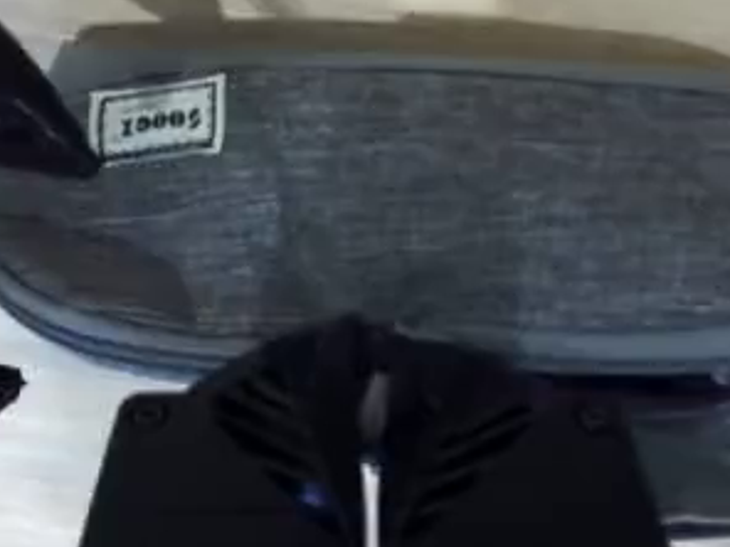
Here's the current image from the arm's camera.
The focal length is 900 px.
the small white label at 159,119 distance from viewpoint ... 22.7 centimeters.
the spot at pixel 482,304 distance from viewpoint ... 20.6 centimeters.
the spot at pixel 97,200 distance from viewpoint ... 22.5 centimeters.
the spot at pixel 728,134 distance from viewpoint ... 21.6 centimeters.
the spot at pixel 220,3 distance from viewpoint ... 25.2 centimeters.
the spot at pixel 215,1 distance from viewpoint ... 25.2 centimeters.
